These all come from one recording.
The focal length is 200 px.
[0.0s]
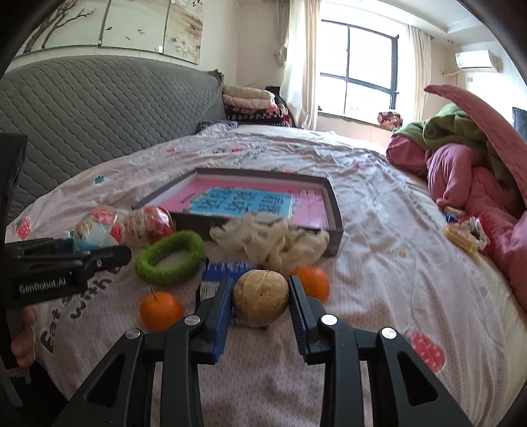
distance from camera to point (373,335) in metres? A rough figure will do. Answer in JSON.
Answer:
{"estimate_m": 0.06}
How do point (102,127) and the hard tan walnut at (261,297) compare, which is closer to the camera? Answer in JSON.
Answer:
{"estimate": "hard tan walnut at (261,297)"}
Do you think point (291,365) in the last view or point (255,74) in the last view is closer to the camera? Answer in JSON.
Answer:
{"estimate": "point (291,365) in the last view"}
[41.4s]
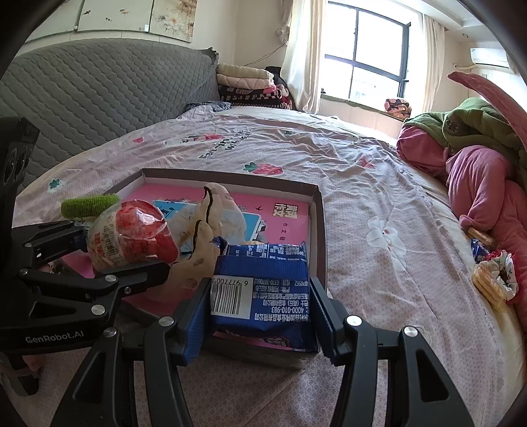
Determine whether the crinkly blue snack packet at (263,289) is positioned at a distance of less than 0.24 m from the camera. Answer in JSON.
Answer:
{"estimate": true}
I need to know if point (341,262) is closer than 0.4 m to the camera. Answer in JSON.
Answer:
{"estimate": true}
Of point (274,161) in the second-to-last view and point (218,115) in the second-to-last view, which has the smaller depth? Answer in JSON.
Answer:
{"estimate": "point (274,161) in the second-to-last view"}
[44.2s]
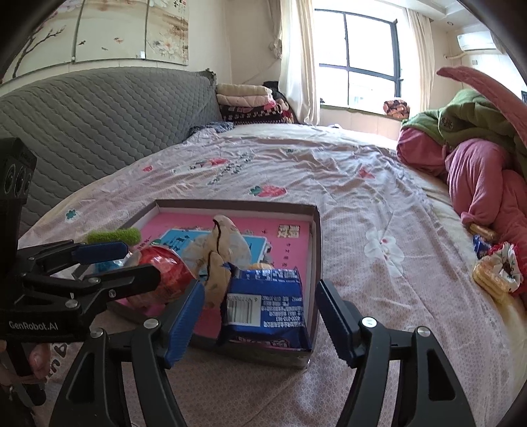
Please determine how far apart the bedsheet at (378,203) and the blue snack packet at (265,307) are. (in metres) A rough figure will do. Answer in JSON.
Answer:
{"estimate_m": 0.34}
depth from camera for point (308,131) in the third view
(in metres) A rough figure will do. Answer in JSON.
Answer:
{"estimate_m": 1.21}
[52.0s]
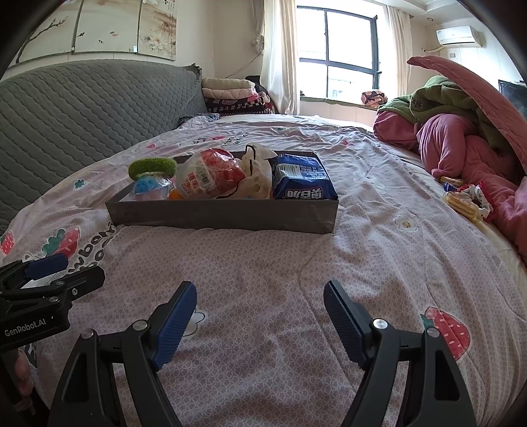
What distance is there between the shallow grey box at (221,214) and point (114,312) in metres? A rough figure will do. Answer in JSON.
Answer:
{"estimate_m": 0.14}
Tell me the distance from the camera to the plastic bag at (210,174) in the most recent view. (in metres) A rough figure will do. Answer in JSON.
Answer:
{"estimate_m": 0.20}
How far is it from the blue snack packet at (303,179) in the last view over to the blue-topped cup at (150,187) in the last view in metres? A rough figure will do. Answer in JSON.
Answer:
{"estimate_m": 0.19}
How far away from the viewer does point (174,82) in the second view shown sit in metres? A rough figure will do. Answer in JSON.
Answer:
{"estimate_m": 0.94}
